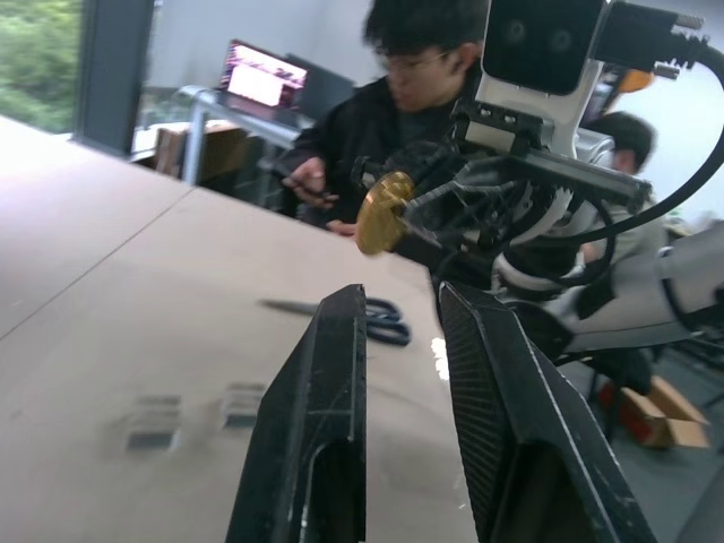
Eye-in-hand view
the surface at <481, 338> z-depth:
7 centimetres
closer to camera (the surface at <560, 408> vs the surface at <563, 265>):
the surface at <560, 408>
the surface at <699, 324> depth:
28 centimetres
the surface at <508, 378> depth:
6 centimetres
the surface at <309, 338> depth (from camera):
8 centimetres
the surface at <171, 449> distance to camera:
28 centimetres
